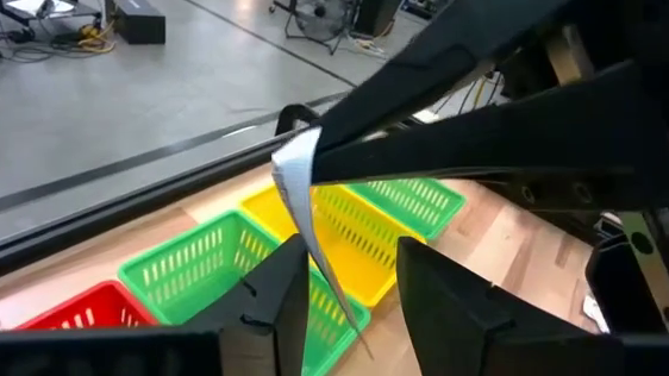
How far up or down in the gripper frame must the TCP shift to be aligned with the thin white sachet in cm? 3.2 cm up
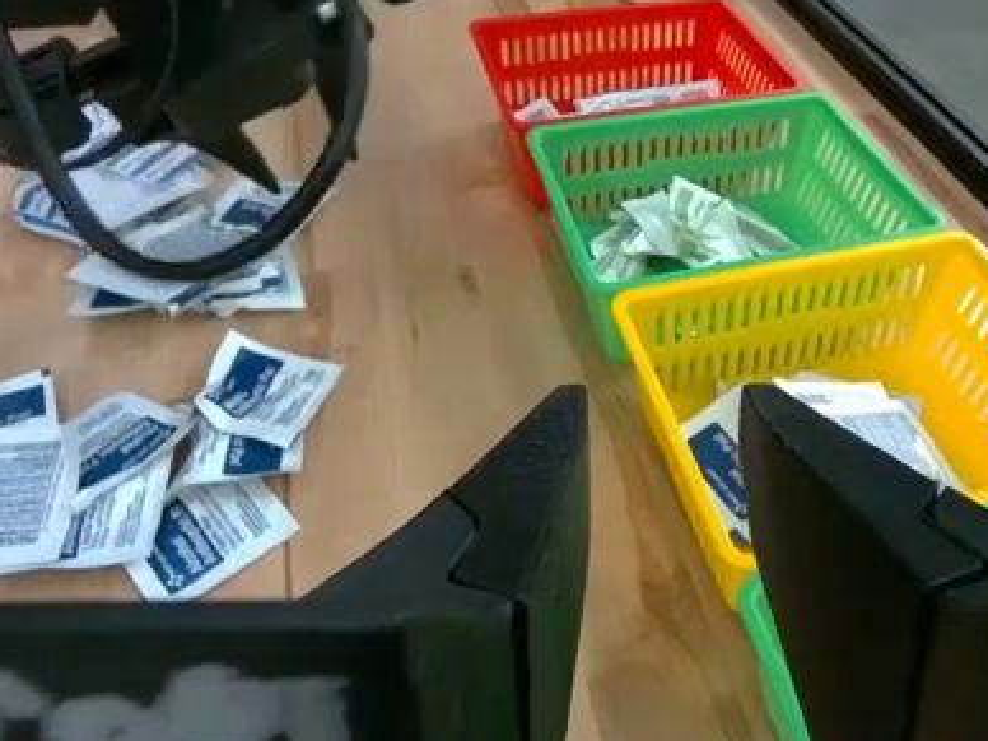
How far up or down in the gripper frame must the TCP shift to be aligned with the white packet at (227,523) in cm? 12.0 cm down
